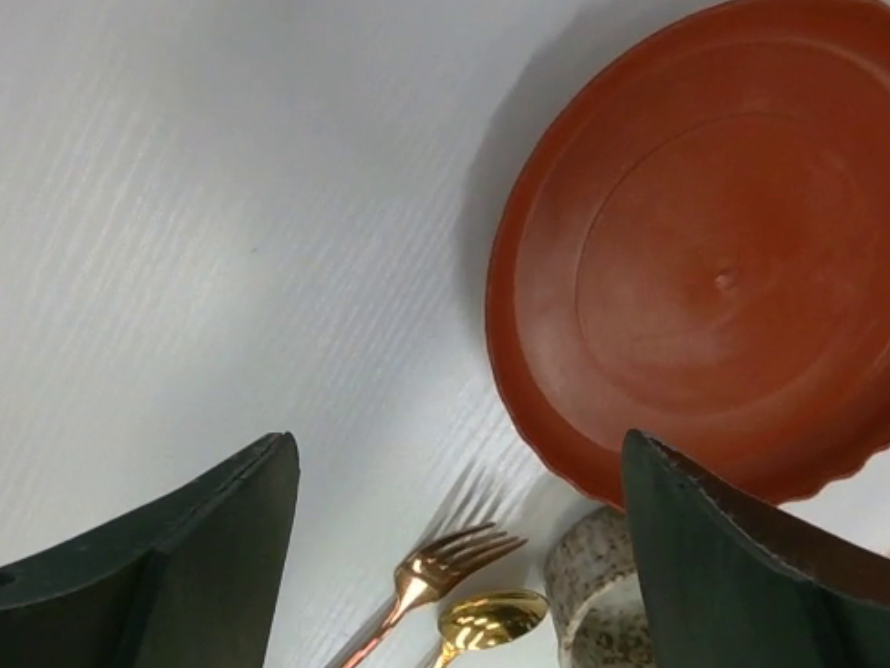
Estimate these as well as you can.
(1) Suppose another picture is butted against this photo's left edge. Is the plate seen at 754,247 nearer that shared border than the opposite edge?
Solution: No
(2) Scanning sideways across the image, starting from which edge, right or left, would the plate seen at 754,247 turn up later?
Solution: Left
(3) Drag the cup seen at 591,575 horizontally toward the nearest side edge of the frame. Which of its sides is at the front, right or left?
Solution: Right
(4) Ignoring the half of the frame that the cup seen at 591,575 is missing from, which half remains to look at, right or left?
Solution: Right
